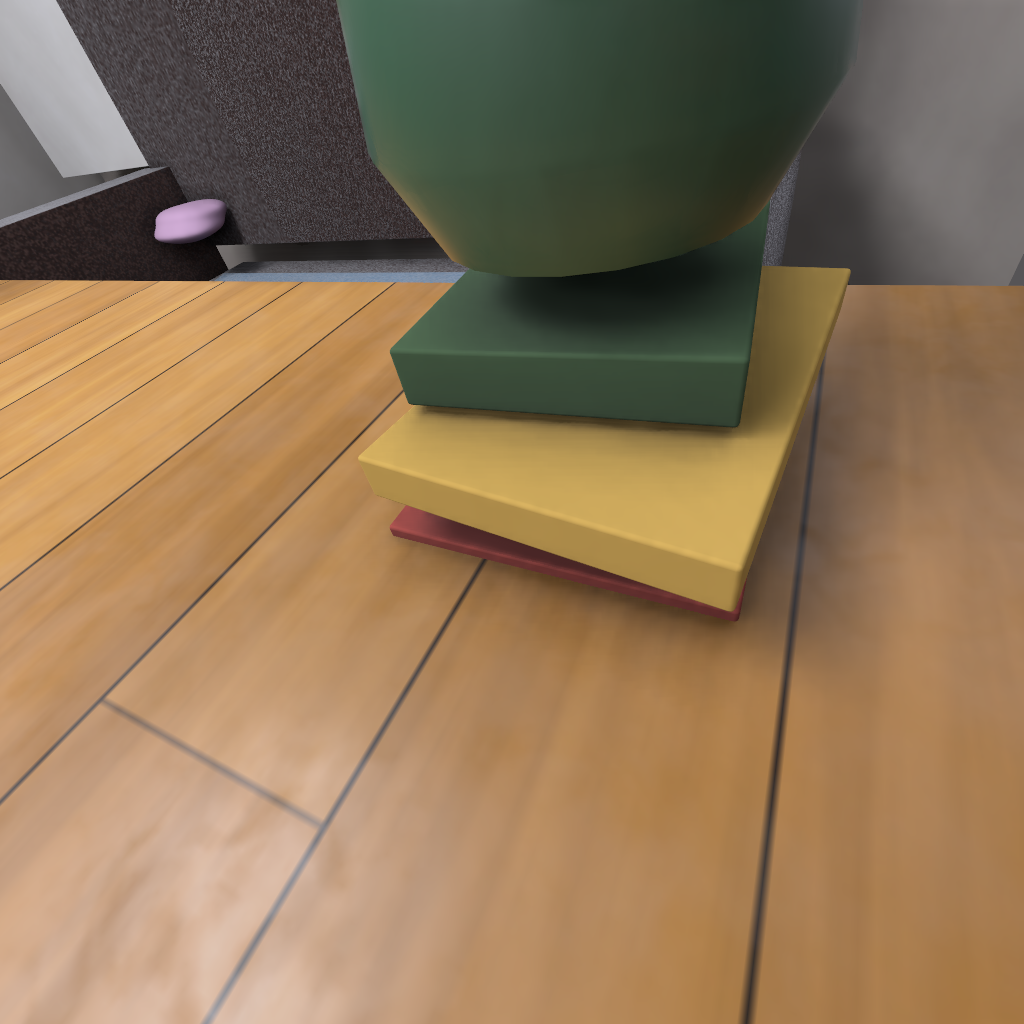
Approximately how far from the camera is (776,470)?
0.190m

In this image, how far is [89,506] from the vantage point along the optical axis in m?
0.364

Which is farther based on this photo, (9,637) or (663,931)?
(9,637)

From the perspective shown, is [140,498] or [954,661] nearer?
[954,661]

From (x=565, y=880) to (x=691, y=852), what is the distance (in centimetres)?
4.1

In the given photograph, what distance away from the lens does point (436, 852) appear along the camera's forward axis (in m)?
0.177

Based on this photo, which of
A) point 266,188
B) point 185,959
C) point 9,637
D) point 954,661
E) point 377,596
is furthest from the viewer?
point 266,188

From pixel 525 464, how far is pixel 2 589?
335 millimetres

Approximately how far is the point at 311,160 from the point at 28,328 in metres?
0.907

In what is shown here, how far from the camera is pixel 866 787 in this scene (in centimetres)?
16.9

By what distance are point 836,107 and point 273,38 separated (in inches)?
47.59

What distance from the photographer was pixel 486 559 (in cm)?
26.6

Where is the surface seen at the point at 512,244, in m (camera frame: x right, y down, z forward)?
(0.000, -0.092, 0.180)

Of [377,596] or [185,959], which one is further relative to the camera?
[377,596]

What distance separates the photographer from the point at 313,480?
0.340 metres

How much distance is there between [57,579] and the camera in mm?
314

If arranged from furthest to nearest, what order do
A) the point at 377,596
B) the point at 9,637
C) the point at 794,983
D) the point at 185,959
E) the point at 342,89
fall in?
the point at 342,89 > the point at 9,637 > the point at 377,596 > the point at 185,959 > the point at 794,983

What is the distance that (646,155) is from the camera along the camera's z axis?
5.73 inches

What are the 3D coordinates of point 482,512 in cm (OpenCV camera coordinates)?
(-1.2, 0.0, 21.7)

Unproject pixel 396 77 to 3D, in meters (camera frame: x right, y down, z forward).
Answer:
(-0.034, -0.128, 0.154)

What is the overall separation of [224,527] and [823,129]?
1.396 meters

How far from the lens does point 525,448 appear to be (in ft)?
0.735

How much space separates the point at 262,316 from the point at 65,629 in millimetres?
403
